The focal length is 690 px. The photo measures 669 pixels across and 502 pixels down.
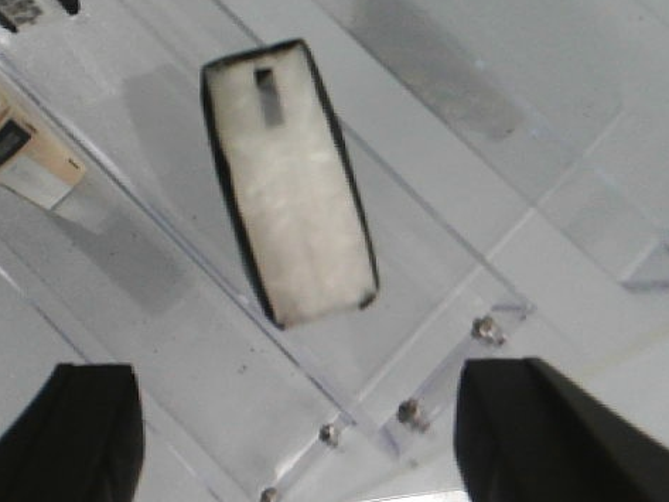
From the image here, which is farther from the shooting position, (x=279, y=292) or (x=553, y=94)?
(x=553, y=94)

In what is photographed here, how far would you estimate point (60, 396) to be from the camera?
0.100 m

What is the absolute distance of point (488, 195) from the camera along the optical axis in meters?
0.297

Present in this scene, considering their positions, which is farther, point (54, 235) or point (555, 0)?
point (555, 0)

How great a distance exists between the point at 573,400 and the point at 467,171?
20.8cm

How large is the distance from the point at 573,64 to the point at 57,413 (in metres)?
0.274

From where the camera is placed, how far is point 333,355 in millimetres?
281

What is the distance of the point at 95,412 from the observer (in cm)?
9.7

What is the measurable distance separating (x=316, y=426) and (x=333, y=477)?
2.0 centimetres

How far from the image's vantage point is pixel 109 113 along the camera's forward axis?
282 mm

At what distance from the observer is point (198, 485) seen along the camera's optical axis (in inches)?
10.68

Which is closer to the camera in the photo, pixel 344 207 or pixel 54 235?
pixel 344 207

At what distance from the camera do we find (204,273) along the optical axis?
11.03 inches

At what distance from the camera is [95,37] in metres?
0.285

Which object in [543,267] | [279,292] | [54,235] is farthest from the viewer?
[543,267]

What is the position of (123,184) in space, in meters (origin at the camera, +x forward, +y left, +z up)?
(0.279, 0.086, 0.027)

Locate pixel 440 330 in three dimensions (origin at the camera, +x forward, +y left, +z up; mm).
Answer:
(288, -43, -32)

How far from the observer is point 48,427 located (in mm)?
93

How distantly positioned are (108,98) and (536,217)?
18.5 centimetres

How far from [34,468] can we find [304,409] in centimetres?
19.8

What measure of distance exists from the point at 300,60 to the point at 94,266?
0.557 ft

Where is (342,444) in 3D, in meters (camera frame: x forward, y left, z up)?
(0.279, -0.003, -0.076)

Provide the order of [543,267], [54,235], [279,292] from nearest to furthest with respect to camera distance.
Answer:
[279,292] < [54,235] < [543,267]
